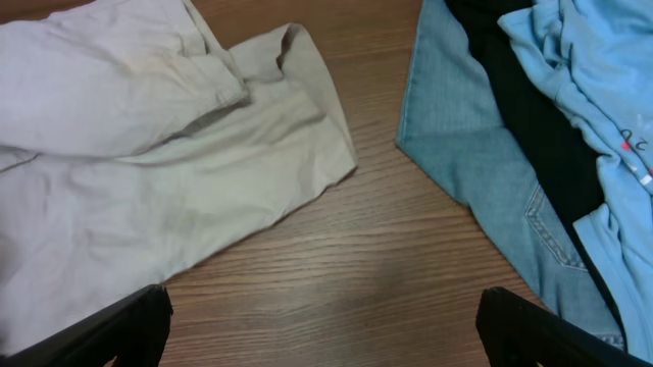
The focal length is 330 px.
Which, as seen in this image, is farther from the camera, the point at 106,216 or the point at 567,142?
the point at 106,216

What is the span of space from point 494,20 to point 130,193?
47.0 cm

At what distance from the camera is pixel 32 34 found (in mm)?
416

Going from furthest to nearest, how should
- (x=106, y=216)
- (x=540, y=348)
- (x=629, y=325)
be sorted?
(x=106, y=216), (x=629, y=325), (x=540, y=348)

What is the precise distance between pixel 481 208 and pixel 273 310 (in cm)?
24.6

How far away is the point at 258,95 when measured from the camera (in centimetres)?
41.1

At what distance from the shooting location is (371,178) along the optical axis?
1.241ft

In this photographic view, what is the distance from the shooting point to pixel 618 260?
30.5 cm

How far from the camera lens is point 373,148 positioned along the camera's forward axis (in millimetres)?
386

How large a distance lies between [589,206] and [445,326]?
18.4cm

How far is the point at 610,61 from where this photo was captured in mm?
338

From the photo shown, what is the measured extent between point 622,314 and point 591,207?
0.099 meters

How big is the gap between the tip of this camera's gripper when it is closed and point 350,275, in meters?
0.273

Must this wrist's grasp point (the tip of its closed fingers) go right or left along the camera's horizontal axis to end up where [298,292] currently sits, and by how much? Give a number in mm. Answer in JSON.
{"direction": "left", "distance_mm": 27}

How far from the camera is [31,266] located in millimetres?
386

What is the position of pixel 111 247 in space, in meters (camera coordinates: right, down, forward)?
(-0.248, 0.076, 0.384)

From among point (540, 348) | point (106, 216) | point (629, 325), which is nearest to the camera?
point (540, 348)

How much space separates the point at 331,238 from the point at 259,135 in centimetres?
15.0

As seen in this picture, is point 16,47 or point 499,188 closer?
point 499,188

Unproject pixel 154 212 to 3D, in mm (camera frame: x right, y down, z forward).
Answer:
(-200, 36, 390)

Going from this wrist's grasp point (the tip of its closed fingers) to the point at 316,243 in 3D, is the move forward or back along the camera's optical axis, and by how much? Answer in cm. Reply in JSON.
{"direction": "forward", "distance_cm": 27.3}

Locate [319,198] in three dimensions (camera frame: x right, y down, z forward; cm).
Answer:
(-0.4, 1.8, 37.9)

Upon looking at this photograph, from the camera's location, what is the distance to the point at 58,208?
1.310 feet

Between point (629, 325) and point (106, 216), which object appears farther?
point (106, 216)

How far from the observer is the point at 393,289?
352 mm

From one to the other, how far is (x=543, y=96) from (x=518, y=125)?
4.3 centimetres

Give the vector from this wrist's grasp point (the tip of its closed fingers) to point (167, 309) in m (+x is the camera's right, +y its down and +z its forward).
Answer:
(-0.045, 0.002, 0.001)
